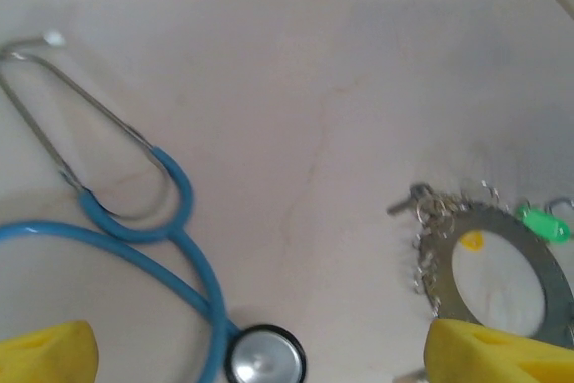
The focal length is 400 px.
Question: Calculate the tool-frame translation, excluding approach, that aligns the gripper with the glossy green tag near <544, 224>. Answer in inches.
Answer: Move the gripper 10 in to the right and 4 in down.

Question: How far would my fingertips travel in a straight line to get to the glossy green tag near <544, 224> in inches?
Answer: The gap is 14 in.

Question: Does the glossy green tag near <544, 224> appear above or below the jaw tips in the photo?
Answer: In the photo, the glossy green tag near <544, 224> is above the jaw tips.

